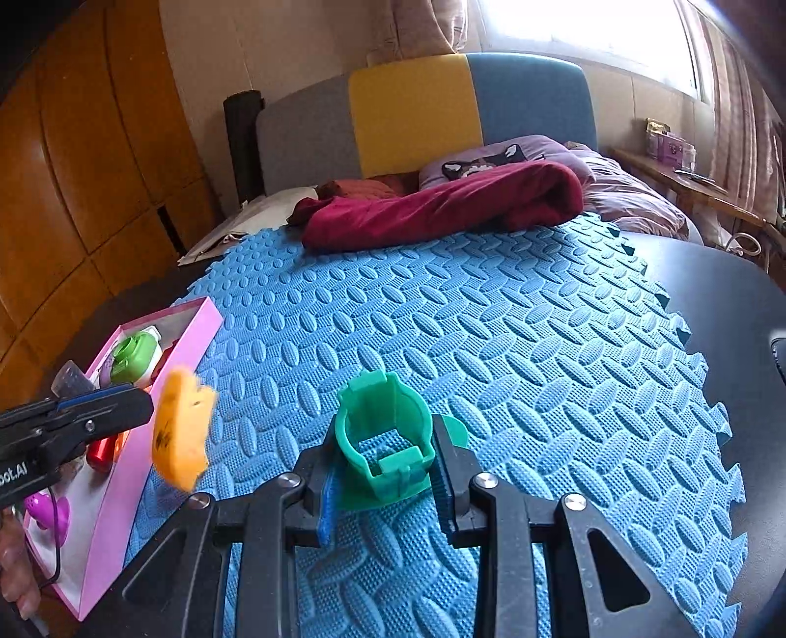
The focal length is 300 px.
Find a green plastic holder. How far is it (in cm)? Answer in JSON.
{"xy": [375, 404], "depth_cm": 10.6}
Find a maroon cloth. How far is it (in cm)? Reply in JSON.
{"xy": [530, 193], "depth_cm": 24.3}
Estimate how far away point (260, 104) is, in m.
0.841
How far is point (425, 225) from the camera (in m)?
0.287
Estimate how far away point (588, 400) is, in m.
0.136
